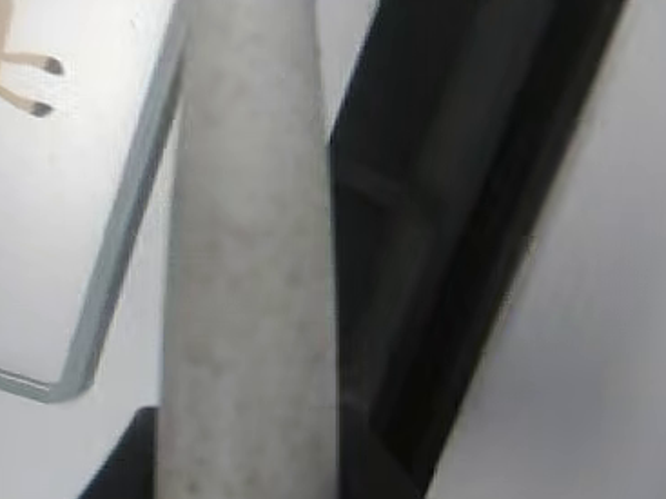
- depth to pixel column 579, row 363: 33.1 centimeters
- distance from pixel column 608, row 107 to pixel column 585, row 329: 7.8 centimeters
- camera depth of pixel column 66, row 302: 32.2 centimeters
- pixel column 287, row 374 z distance from camera: 8.7 centimeters
- lens-to-pixel column 585, row 329 distance: 33.0 centimeters
- pixel column 142, row 68 camera depth: 31.1 centimeters
- est. distance pixel column 287, row 374 to pixel column 142, row 68: 24.4 centimeters
